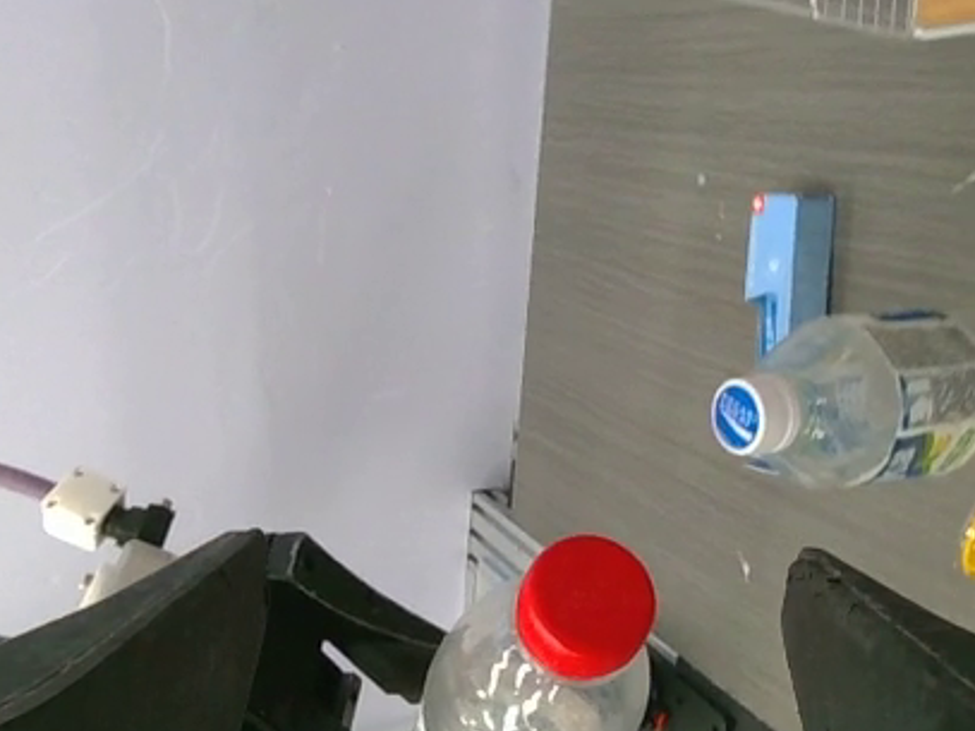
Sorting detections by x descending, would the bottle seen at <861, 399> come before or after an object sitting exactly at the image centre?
before

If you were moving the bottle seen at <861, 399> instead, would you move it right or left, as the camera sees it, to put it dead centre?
left

